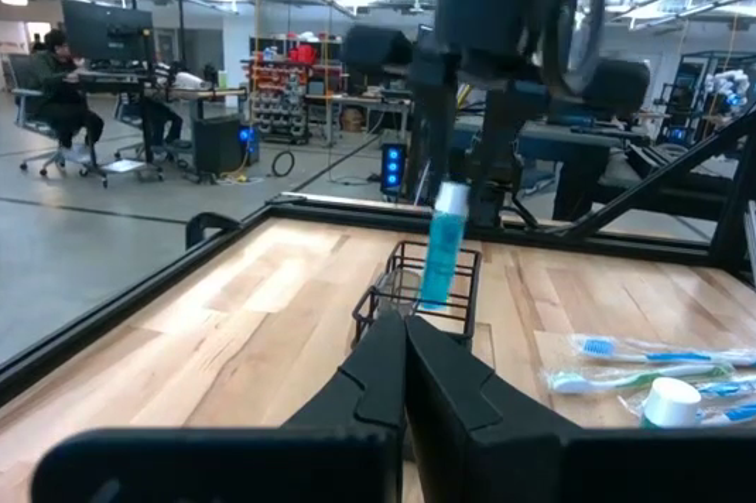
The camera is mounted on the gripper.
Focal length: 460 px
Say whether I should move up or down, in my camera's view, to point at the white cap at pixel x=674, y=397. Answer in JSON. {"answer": "down"}
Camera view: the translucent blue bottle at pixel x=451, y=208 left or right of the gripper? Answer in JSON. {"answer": "right"}
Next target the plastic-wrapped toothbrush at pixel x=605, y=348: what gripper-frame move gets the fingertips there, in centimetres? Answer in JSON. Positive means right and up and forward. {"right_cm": 24.5, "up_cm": -20.1, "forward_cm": 31.8}
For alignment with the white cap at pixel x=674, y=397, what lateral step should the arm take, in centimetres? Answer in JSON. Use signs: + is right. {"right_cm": 16.9}
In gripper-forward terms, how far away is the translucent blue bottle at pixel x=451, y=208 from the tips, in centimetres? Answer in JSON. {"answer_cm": 20.2}
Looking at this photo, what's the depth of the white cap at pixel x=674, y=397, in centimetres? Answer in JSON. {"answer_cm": 25.8}
